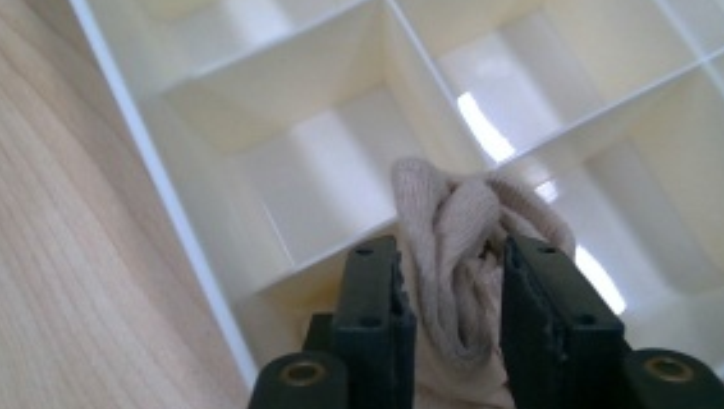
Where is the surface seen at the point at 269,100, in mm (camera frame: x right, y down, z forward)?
(-27, -31, 171)

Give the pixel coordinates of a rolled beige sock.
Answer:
[459,236]

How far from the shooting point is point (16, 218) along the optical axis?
19.2 cm

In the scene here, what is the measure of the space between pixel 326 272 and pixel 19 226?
0.386ft

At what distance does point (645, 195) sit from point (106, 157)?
181 millimetres

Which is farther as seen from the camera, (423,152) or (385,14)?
(423,152)

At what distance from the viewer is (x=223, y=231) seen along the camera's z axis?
0.130 m

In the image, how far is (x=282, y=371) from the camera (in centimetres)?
6.6

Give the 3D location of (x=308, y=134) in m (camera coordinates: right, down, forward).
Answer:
(-0.018, -0.023, 0.191)

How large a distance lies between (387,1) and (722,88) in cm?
8.9

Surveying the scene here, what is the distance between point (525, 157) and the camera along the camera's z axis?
140mm

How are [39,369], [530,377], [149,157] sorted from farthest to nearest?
1. [39,369]
2. [149,157]
3. [530,377]

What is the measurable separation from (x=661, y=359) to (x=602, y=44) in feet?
0.451

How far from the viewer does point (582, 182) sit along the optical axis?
0.588 ft

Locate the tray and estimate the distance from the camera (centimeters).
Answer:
[182, 205], 10.6 centimeters

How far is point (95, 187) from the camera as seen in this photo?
0.193 metres

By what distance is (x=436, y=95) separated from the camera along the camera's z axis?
0.486 feet

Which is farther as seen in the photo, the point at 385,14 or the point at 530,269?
the point at 385,14

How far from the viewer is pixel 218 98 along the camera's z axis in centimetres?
15.7
